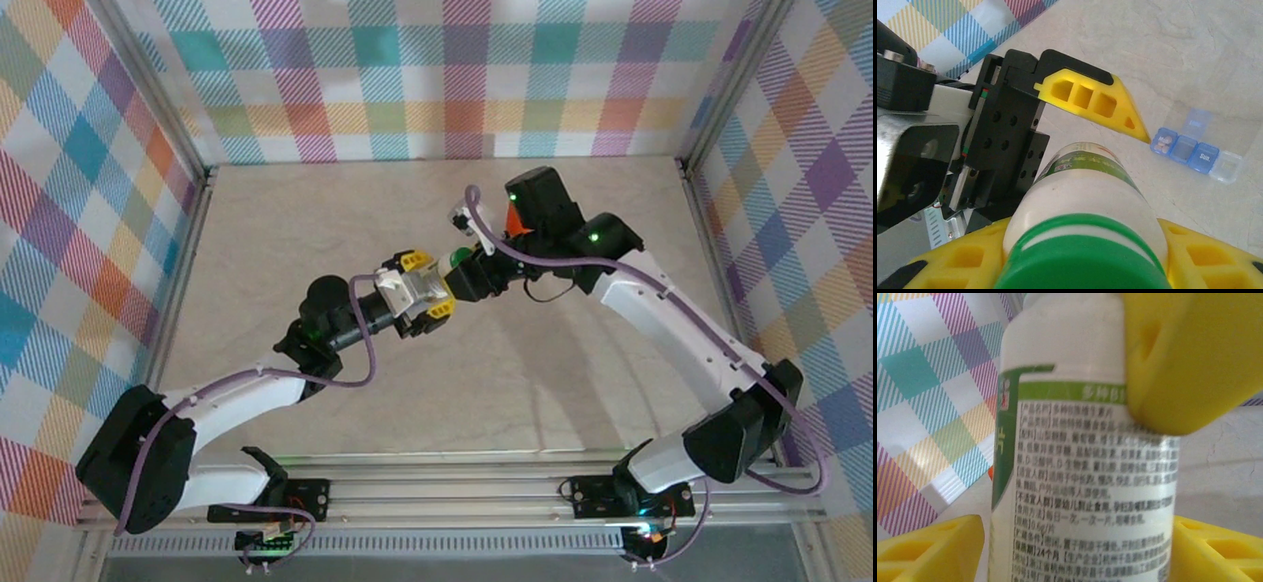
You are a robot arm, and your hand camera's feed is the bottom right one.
the white pill bottle at (1082, 473) observed depth ... 4.7 cm
deeper object, the point at (889, 553) vs the point at (918, 375) ... the point at (918, 375)
closer one (the point at (1010, 409), the point at (887, 446)) ... the point at (1010, 409)
3D dist the white pill bottle at (1082, 473) to the point at (918, 375) ... 59.3 cm
